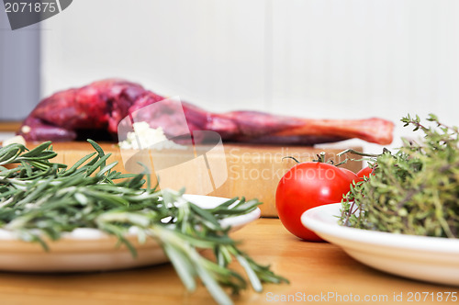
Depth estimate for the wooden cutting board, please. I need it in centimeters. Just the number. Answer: 64
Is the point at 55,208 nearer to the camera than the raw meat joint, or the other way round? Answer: point at 55,208
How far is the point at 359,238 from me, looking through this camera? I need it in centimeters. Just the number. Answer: 41
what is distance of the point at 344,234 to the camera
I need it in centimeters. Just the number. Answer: 41
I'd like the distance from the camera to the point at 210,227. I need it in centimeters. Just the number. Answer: 40
